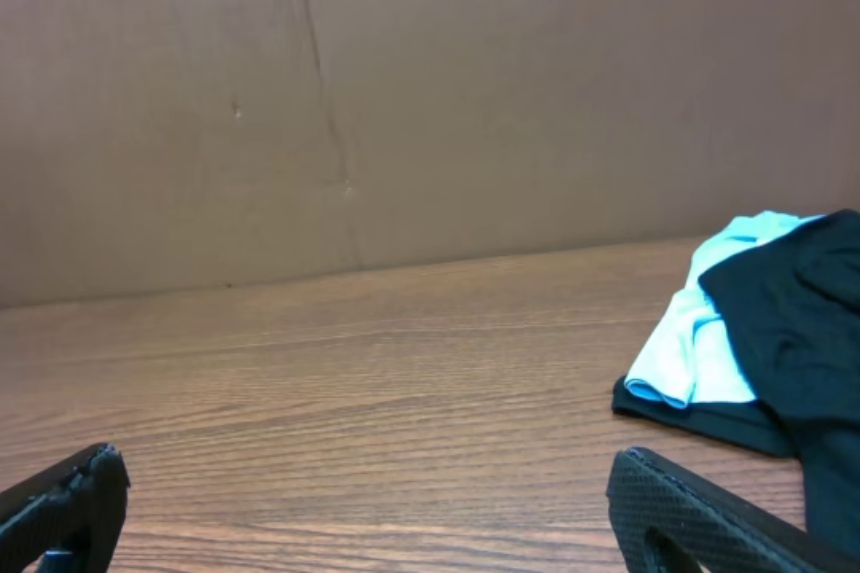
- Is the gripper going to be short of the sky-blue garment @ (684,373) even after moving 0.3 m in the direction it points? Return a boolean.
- False
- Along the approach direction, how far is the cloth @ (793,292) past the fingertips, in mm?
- I'd say 277 mm.
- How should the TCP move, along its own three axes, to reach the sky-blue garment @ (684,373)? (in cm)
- It's 20.9 cm right, 12.4 cm down and 21.5 cm forward in the gripper's frame.
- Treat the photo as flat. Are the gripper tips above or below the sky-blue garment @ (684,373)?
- In the photo, the gripper tips are below the sky-blue garment @ (684,373).
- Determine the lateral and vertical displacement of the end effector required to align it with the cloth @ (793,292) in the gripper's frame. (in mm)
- The in-plane displacement from the gripper axis to the cloth @ (793,292) amounts to 318 mm right and 93 mm down.
